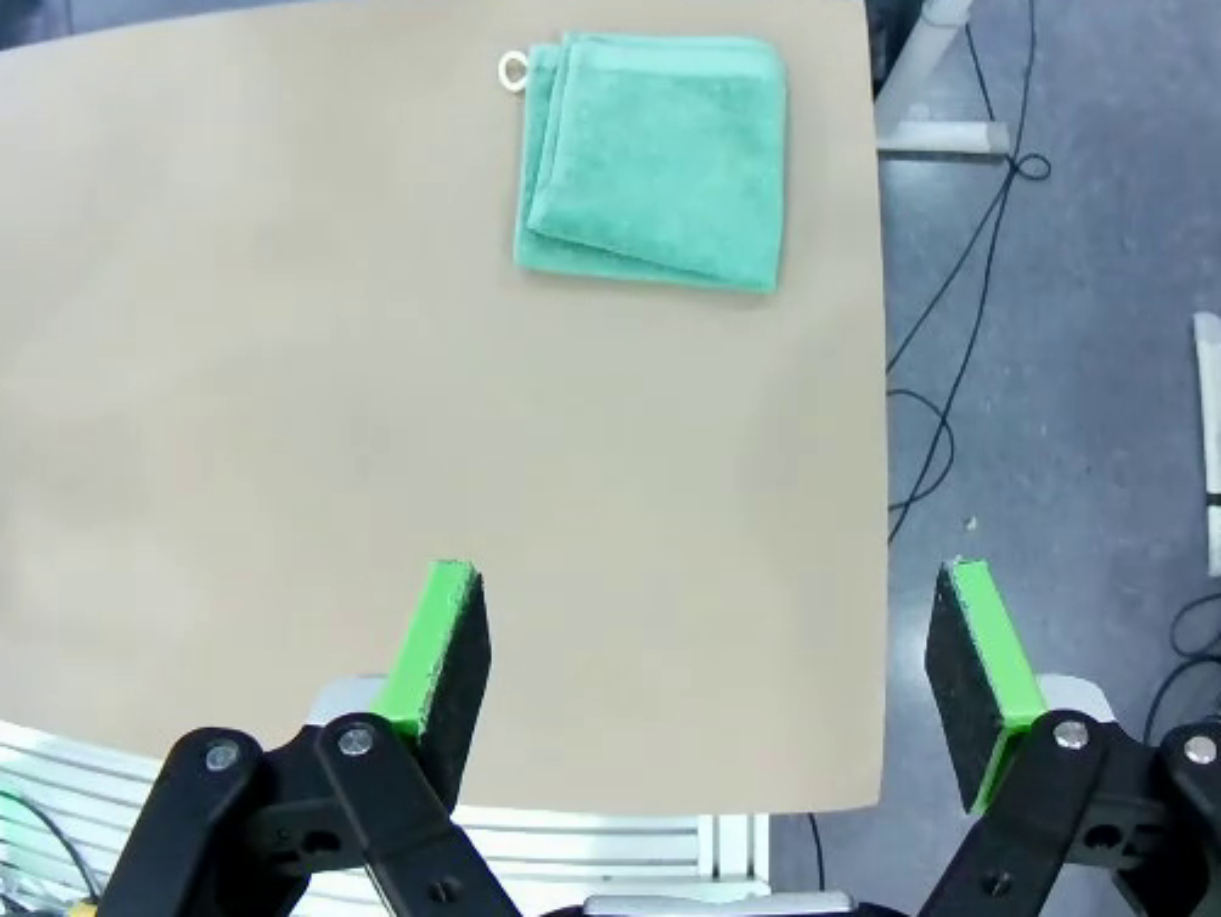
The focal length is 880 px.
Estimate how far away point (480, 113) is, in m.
0.616
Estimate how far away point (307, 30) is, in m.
0.625
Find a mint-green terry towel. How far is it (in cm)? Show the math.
Pixel: (650, 178)
Edges: (524, 148), (784, 166)
Apparent size = √((784 - 524)² + (166 - 148)²) = 261 px
Physical size ≈ 18.3 cm
Depth = focal length · physical size / apparent size = 880 · 18.3 / 261 = 61.7 cm
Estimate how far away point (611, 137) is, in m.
0.590
